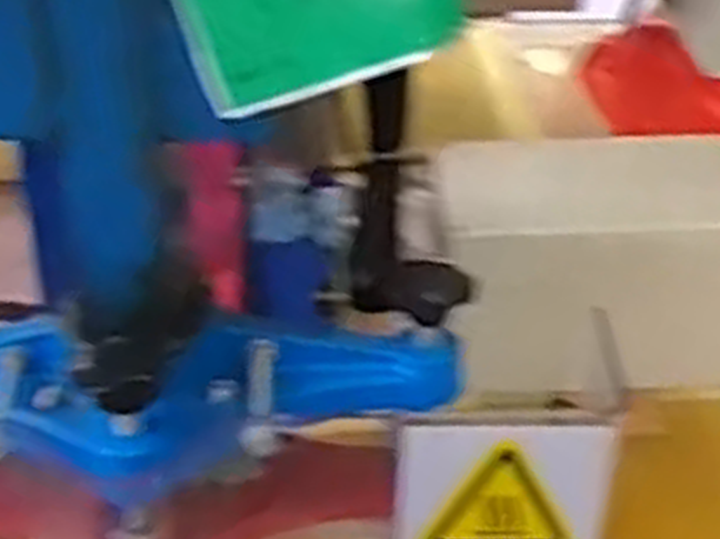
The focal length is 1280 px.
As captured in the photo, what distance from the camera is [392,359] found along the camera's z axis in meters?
0.537

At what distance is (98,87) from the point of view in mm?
476

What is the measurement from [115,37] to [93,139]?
0.041 m

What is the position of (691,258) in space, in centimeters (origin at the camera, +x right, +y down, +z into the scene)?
(15.6, -0.5, 60.3)

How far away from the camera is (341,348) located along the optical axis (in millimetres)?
535

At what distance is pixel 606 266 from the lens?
60.1 cm

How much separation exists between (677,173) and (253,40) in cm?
32.2

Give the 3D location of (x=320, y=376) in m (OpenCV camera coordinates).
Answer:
(-0.016, 0.044, 0.526)

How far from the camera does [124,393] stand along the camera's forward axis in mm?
459

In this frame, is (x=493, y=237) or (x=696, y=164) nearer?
(x=493, y=237)

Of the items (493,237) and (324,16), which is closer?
(324,16)

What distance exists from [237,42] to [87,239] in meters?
0.137

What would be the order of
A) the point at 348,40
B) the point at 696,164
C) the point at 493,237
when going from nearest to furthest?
the point at 348,40 < the point at 493,237 < the point at 696,164

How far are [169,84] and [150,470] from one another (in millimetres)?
144

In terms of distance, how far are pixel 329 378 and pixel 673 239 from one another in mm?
183

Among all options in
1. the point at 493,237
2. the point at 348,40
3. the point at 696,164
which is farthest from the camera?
the point at 696,164

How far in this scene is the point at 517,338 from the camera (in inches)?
24.06

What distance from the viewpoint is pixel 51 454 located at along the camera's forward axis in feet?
1.579

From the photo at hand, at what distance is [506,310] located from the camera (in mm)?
604

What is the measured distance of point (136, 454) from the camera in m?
0.489

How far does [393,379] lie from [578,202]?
0.463ft

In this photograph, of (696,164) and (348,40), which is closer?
(348,40)

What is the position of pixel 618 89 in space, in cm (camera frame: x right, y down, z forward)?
(18.5, -12.8, 92.9)
